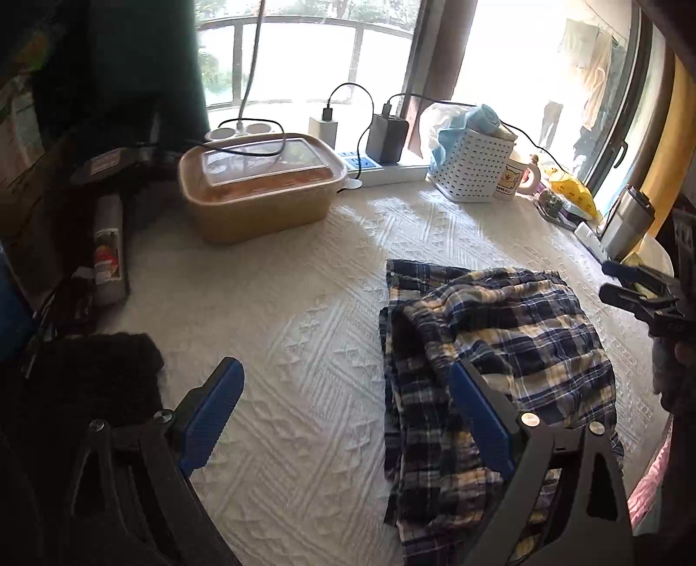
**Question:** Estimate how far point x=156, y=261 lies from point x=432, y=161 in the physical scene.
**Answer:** 38.7 cm

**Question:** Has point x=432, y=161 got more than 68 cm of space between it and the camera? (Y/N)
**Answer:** N

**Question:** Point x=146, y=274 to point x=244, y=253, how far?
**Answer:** 10.2 cm

